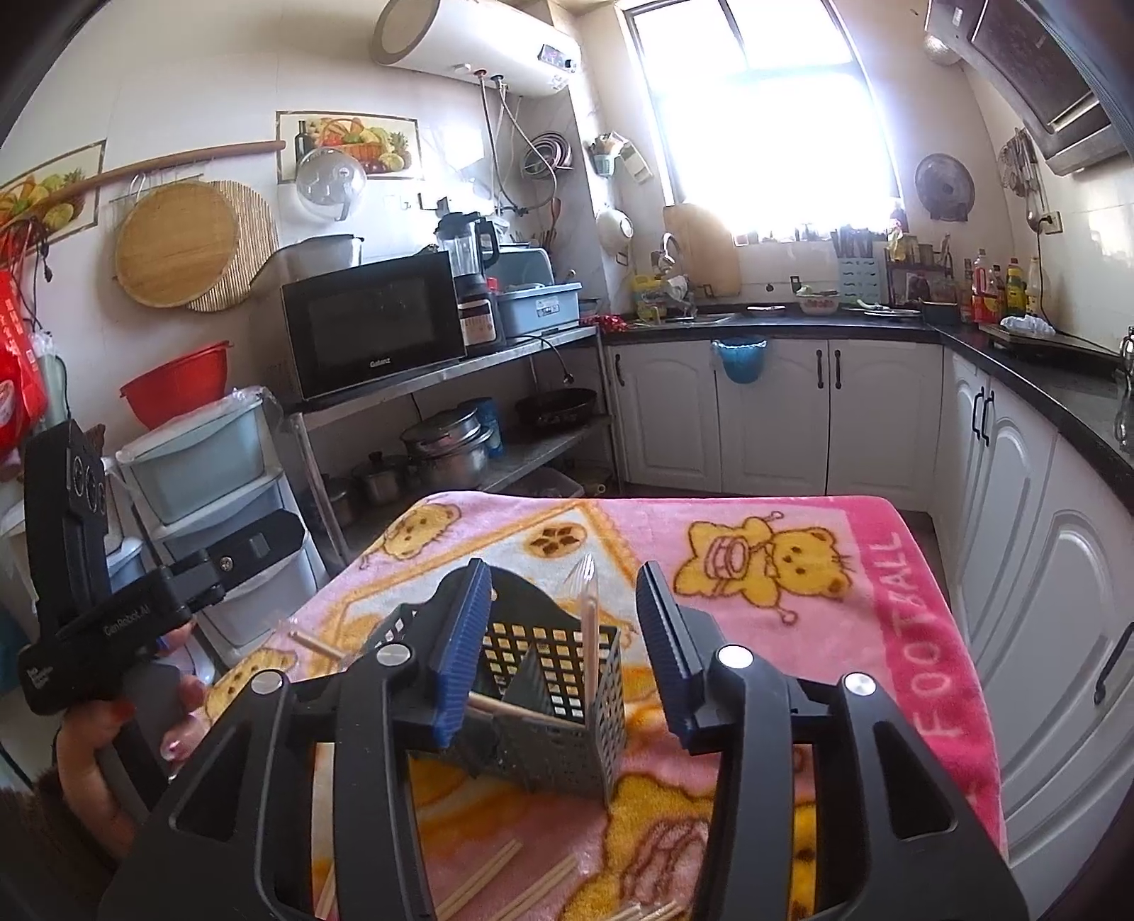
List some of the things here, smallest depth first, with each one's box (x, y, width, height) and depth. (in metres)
- wooden chopstick: [287, 628, 291, 100], 0.202 m
- gray plastic basket: [365, 567, 262, 238], 0.277 m
- metal cooking pot: [249, 234, 115, 65], 0.761 m
- black microwave: [252, 252, 214, 153], 0.784 m
- metal cooking pot: [323, 476, 34, 53], 1.082 m
- metal cooking pot: [401, 407, 80, 51], 1.084 m
- blender: [435, 213, 68, 143], 1.133 m
- metal cooking pot: [419, 429, 74, 62], 1.146 m
- metal cooking pot: [352, 452, 58, 55], 1.163 m
- blue hanging bin: [713, 339, 55, 46], 1.285 m

